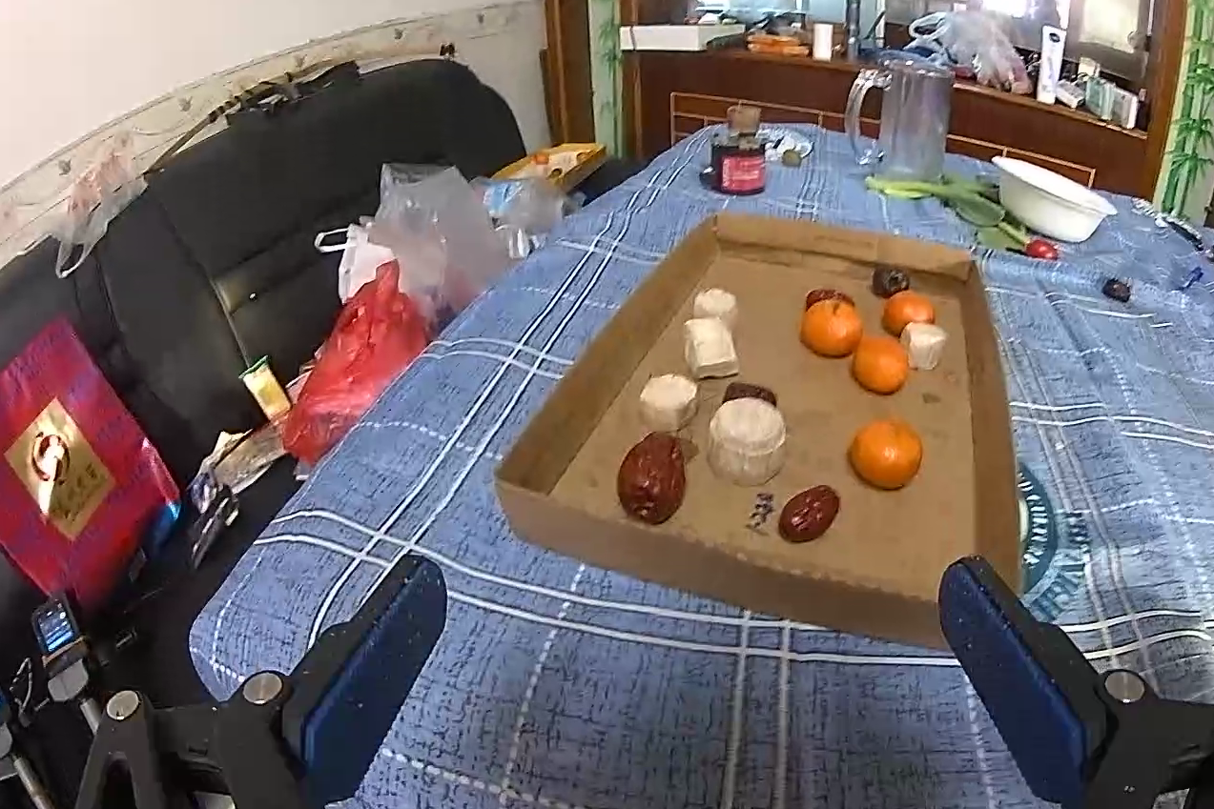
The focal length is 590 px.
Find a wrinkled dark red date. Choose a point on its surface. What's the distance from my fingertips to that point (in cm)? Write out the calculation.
Where the fingertips would meet: pixel (692, 539), depth ≈ 13.1 cm
Wrinkled dark red date: pixel (650, 478), depth ≈ 23.6 cm
Ahead = object depth - fingertip depth = 23.6 - 13.1 = 10.5 cm
Right of the fingertips ≈ -1.7 cm
Down from the fingertips ≈ 0.2 cm
Total distance = √(ahead² + right² + down²) = √(10.5² + (-1.7)² + 0.2²) = 10.6 cm
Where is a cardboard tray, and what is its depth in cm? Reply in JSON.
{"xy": [720, 552], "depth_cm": 19.2}
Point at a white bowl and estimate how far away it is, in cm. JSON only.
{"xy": [1064, 212], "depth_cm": 48.5}
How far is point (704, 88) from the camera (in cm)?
123.0
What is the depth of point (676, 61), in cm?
122.1
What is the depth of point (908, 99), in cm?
54.6
